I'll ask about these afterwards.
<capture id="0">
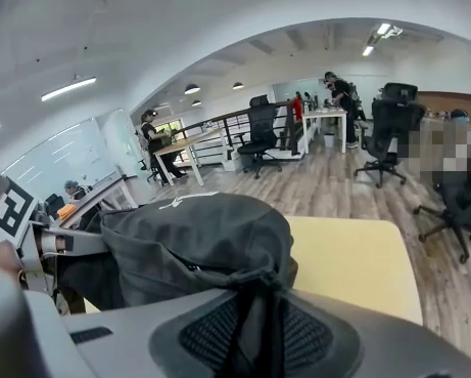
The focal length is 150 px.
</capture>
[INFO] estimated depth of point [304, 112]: 263 cm
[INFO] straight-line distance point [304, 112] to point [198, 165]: 265 cm
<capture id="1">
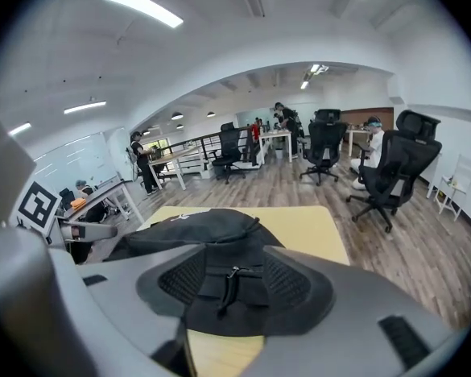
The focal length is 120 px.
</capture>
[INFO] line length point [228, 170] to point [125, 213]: 233 cm
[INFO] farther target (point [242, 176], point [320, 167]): point [242, 176]
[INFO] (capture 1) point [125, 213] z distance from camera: 192 cm
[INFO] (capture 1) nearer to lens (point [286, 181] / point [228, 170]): point [286, 181]
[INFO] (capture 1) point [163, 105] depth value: 271 cm
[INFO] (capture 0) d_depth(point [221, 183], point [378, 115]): 154 cm
